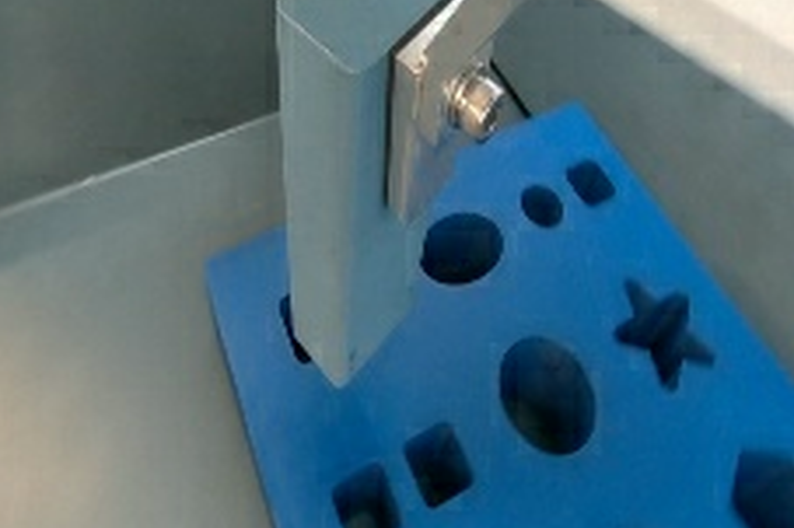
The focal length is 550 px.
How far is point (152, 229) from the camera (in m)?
0.330
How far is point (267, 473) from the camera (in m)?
0.217
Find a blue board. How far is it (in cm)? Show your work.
Location: (568, 473)
Edge pixels: (273, 522), (784, 376)
Size in the image = √((784 − 273)² + (522 − 376)²) = 531 px
True size ≈ 23.4 cm
Depth = focal length × true size ÷ size in the image = 550 × 23.4 ÷ 531 = 24.2 cm
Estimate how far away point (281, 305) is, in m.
0.255
